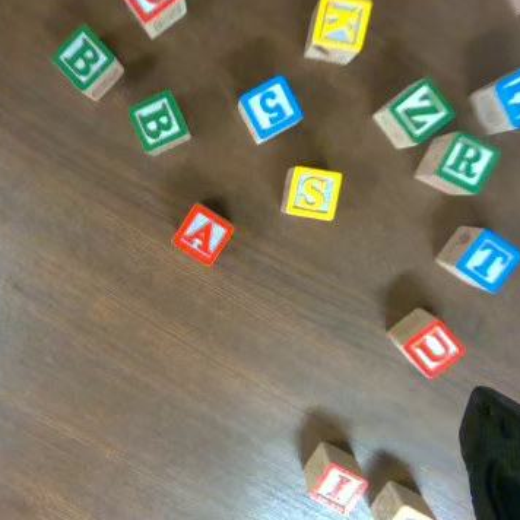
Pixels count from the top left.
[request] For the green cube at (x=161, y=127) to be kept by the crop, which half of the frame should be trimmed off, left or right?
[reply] Right
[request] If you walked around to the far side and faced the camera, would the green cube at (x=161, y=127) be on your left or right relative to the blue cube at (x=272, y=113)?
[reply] Right
